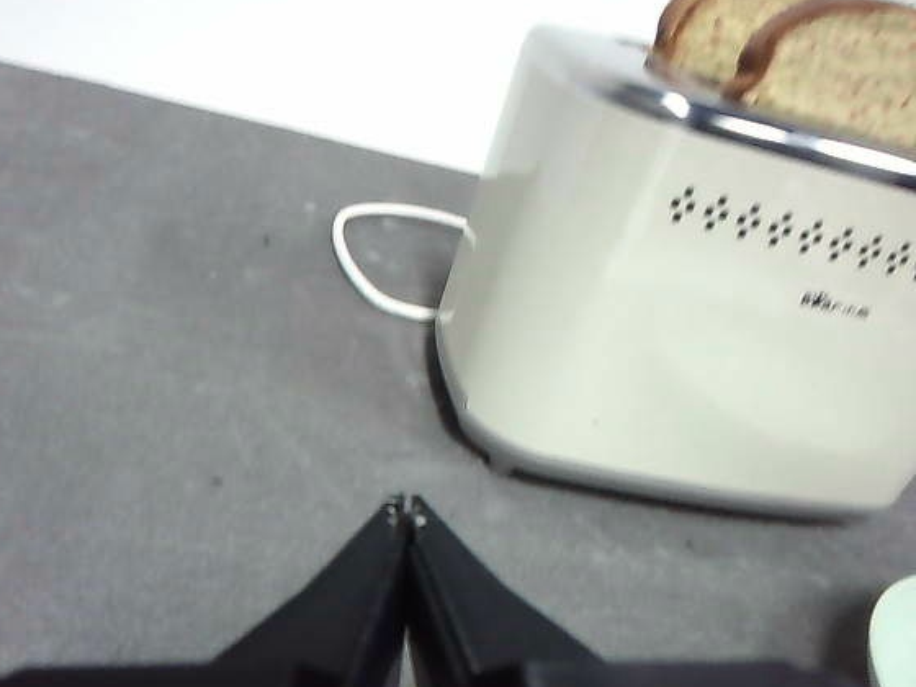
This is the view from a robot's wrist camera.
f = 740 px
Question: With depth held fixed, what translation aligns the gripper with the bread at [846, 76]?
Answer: 16.8 centimeters to the right / 7.8 centimeters up.

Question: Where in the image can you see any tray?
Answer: I don't see the tray anywhere in the frame.

